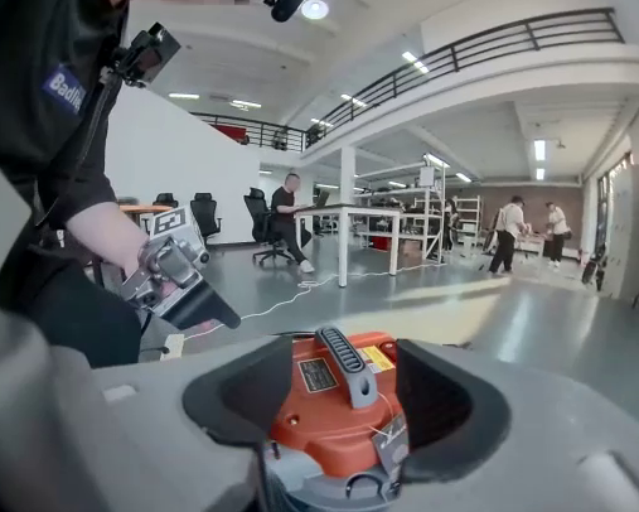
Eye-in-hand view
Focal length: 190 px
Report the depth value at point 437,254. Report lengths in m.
2.85
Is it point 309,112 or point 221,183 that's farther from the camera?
point 309,112
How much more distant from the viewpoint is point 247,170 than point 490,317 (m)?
2.87
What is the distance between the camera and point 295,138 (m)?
5.59
